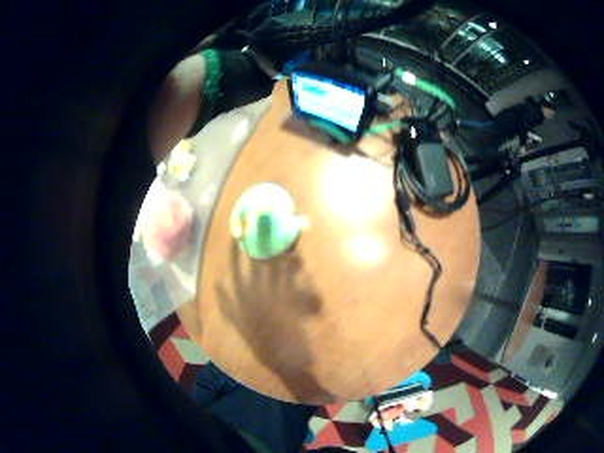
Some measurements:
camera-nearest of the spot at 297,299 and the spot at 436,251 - the spot at 297,299
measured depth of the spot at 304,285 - 21.6 centimeters
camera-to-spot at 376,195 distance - 23.8 centimeters
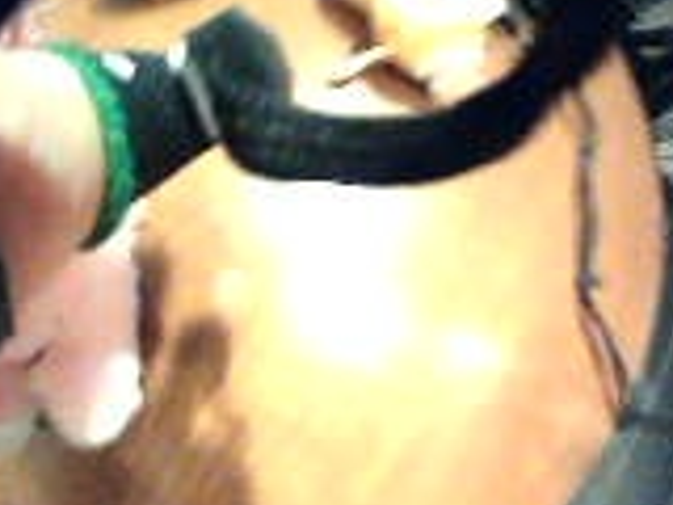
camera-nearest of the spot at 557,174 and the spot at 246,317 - the spot at 246,317
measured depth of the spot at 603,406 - 17.7 centimeters
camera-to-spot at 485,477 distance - 15.1 centimeters
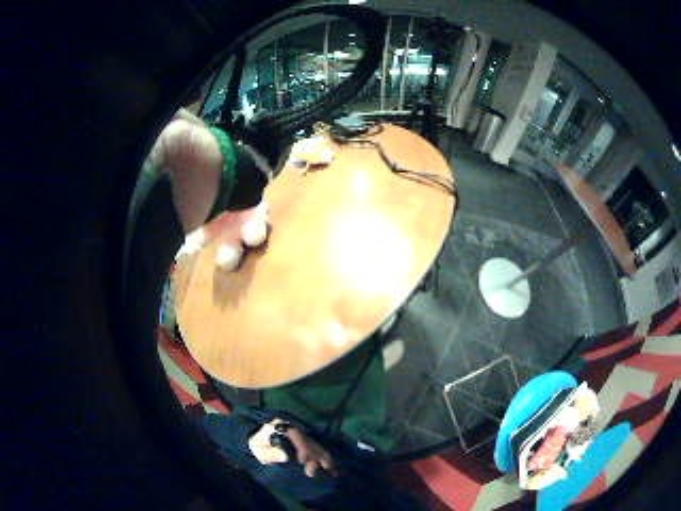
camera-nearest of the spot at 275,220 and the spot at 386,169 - the spot at 275,220
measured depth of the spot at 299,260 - 21.6 centimeters
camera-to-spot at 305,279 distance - 20.5 centimeters
